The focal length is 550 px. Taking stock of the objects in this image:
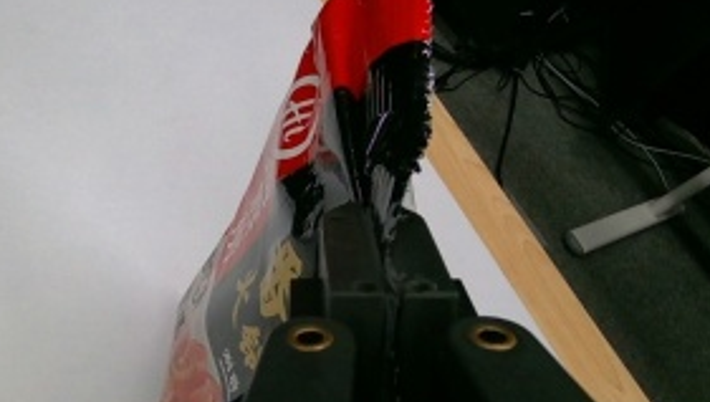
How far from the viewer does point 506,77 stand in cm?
175.5

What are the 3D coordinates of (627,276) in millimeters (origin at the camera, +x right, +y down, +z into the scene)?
(730, 205, 1513)

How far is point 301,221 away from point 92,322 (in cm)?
22.4

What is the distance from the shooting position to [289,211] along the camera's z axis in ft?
0.431

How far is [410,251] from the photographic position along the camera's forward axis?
91mm

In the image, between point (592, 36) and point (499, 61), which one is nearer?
point (499, 61)

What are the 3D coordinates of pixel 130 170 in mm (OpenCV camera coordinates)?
(-147, -20, 349)

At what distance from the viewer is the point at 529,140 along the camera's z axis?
5.393 ft

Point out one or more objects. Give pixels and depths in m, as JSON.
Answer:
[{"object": "pouch", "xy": [344, 135], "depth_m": 0.111}]

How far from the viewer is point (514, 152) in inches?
62.56

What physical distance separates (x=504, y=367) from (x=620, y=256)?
64.80 inches

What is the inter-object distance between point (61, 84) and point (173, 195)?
11.1cm

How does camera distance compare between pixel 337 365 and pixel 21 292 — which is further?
pixel 21 292

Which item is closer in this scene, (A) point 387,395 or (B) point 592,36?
(A) point 387,395

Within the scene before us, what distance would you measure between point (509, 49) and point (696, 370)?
100.6 cm

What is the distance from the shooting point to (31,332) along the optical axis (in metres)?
0.279

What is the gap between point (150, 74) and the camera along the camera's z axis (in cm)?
39.5

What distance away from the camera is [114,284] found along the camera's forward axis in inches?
12.15
